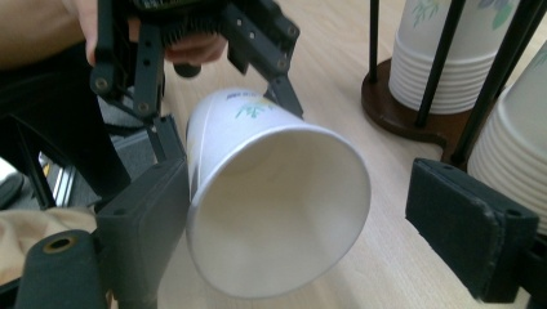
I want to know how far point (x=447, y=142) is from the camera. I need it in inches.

7.7 inches

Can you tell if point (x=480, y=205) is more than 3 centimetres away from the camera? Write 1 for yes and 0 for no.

1

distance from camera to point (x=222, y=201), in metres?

0.141 metres

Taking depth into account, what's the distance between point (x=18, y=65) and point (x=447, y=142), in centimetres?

43.3 centimetres

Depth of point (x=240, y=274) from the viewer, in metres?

0.112 metres

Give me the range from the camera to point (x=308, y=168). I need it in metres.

0.131 metres

